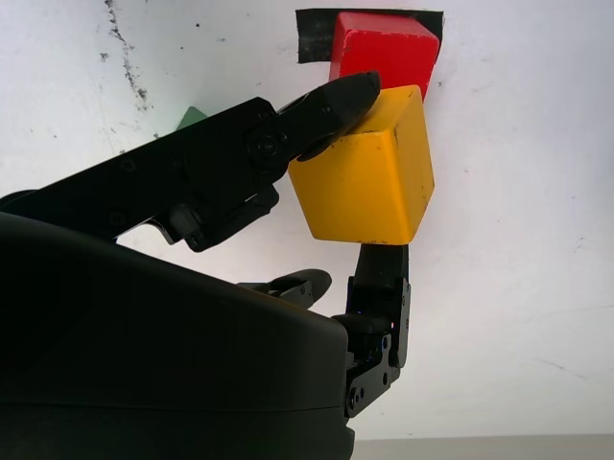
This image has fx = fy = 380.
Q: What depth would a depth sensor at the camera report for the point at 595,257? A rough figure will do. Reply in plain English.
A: 35 centimetres from the camera.
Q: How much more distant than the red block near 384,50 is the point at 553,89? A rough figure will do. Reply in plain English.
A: The point at 553,89 sits 7 centimetres further back.
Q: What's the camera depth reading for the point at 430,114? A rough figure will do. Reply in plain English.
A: I'd say 26 centimetres.
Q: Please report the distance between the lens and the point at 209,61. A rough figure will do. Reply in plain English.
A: 23 centimetres, roughly.
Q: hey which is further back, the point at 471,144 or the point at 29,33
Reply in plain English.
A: The point at 471,144 is farther.
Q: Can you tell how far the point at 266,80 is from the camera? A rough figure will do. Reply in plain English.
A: It's roughly 24 centimetres from the lens.
